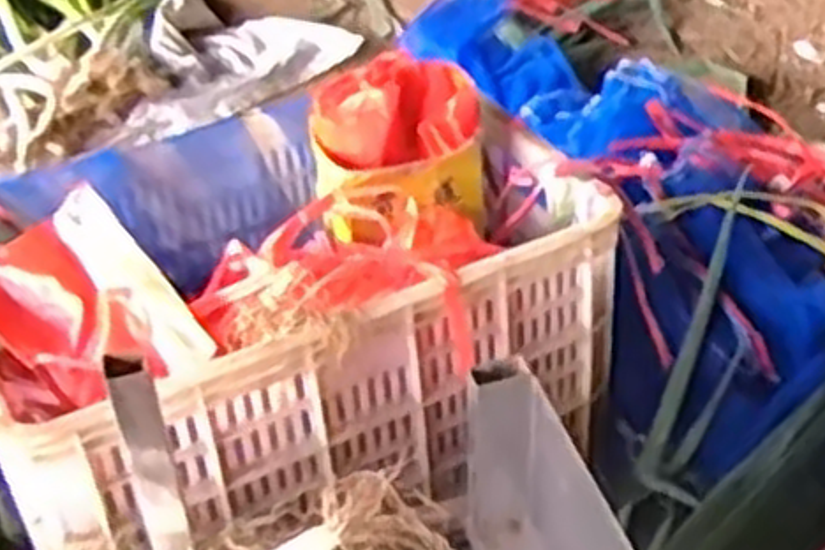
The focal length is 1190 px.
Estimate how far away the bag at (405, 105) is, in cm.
107.0
